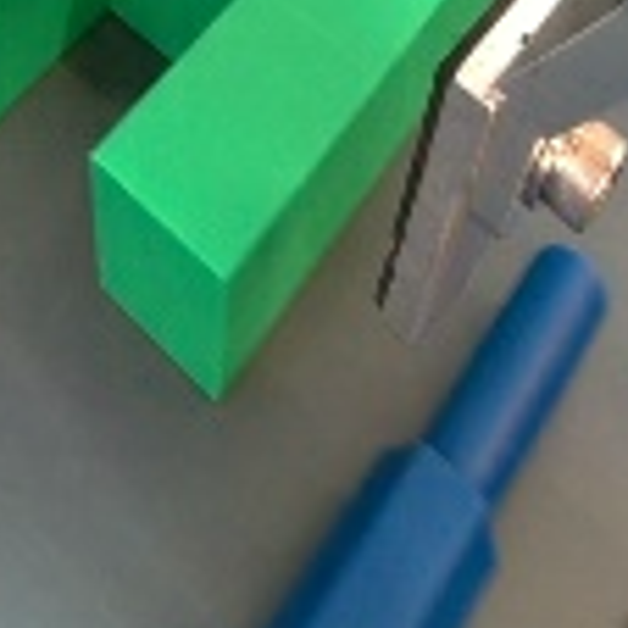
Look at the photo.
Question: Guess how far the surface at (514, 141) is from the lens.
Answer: 4.4 in

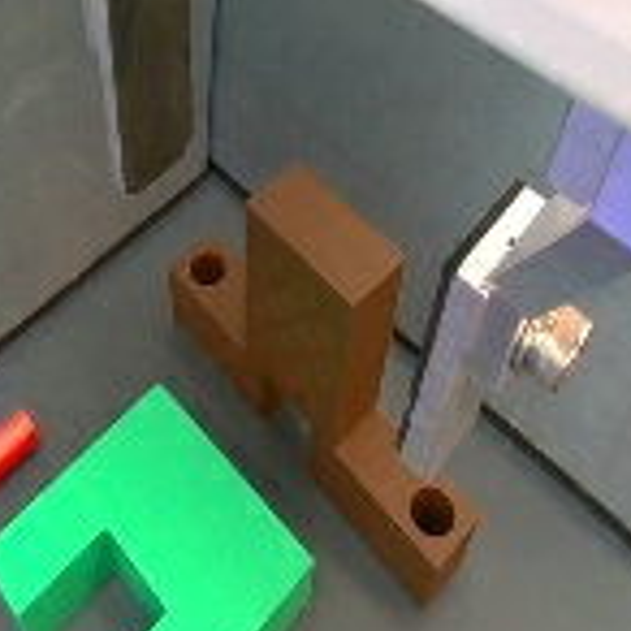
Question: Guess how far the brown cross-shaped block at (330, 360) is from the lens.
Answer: 11.0 in

